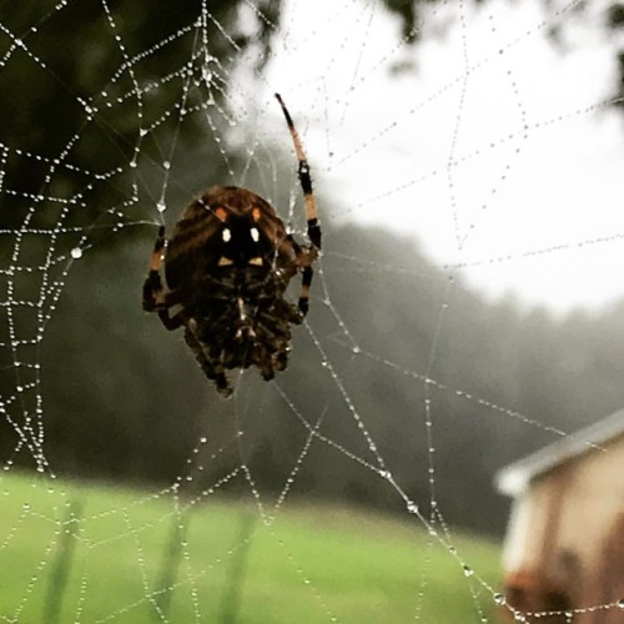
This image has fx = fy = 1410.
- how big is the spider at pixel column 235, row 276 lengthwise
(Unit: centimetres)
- 3.2 centimetres
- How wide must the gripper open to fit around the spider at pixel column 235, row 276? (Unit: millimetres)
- 18 millimetres
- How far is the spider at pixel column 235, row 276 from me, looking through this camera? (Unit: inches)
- 6.1 inches
